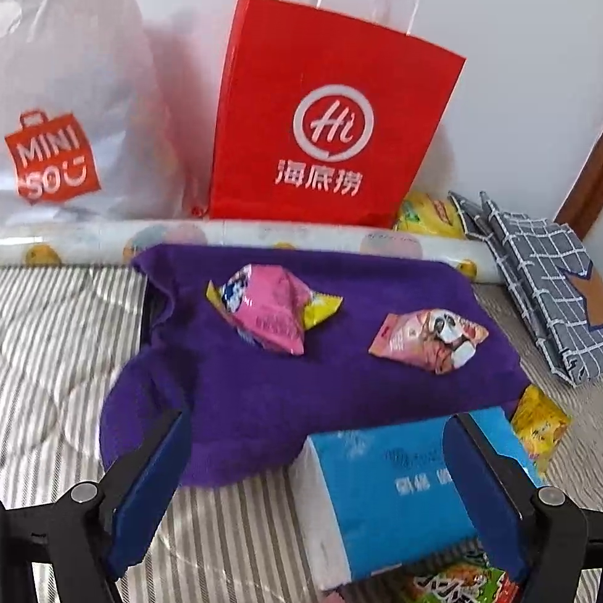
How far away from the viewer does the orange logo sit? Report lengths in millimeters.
about 271 millimeters
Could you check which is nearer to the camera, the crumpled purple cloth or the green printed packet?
the green printed packet
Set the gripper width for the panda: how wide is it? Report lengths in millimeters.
about 54 millimeters
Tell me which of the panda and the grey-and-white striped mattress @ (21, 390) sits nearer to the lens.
the grey-and-white striped mattress
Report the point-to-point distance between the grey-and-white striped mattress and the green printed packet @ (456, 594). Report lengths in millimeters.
about 324 millimeters
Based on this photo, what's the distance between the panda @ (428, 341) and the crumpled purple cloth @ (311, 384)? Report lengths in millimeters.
about 108 millimeters
